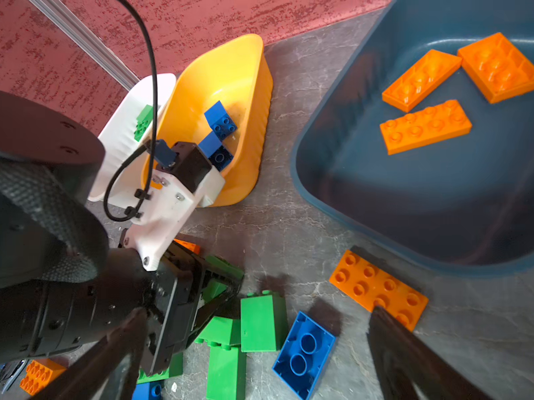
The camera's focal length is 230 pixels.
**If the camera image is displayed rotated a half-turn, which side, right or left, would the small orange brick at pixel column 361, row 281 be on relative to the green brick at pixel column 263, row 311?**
Left

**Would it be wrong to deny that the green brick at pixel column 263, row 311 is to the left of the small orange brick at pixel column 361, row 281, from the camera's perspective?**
Yes

